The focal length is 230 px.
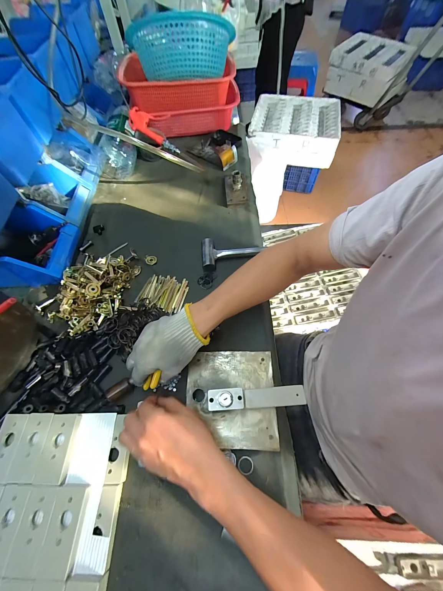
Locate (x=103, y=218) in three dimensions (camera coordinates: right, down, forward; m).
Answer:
(-0.326, -0.213, 0.629)

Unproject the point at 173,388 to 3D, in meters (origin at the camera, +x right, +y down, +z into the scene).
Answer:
(-0.086, 0.168, 0.409)

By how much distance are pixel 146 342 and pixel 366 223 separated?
0.343 meters

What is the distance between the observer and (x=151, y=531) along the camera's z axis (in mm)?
324

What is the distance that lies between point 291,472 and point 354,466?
0.135 m

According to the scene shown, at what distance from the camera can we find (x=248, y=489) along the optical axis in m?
0.265

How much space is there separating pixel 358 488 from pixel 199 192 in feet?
2.496

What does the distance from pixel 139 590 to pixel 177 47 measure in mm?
1064

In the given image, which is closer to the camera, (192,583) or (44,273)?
(192,583)

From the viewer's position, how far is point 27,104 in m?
0.494

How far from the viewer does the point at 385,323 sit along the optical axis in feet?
0.989

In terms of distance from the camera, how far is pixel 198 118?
2.430 feet

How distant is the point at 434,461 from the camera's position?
0.866 feet

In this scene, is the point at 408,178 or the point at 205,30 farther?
the point at 205,30

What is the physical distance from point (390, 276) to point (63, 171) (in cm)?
75.6

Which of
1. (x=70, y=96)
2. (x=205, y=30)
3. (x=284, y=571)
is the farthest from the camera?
(x=70, y=96)

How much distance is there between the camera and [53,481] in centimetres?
33.9

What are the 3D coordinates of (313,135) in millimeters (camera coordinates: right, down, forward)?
(568, -983, 1394)

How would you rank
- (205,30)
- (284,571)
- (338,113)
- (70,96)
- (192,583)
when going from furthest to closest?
(338,113)
(70,96)
(205,30)
(192,583)
(284,571)

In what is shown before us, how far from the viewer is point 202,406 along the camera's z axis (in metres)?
0.374

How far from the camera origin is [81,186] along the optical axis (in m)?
0.618

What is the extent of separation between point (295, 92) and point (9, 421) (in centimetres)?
249.4

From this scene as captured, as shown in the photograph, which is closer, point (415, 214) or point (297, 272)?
point (415, 214)
